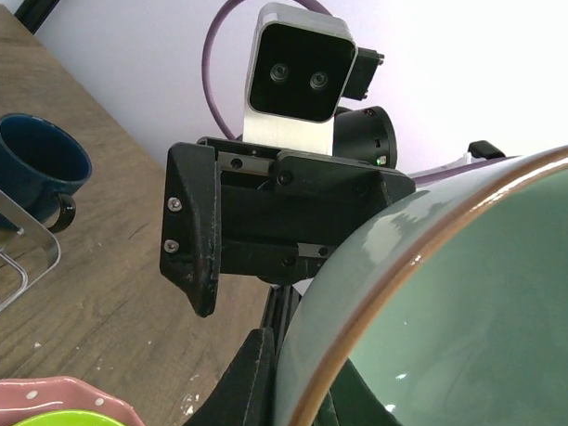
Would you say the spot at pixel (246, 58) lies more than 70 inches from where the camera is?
No.
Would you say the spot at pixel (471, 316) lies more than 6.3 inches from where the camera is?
No.
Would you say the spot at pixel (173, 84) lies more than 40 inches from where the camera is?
No.
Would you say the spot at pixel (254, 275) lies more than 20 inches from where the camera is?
No.
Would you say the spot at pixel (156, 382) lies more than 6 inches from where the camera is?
Yes.
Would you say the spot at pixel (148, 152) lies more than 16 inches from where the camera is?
Yes.
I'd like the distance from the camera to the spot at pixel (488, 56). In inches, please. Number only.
25.4
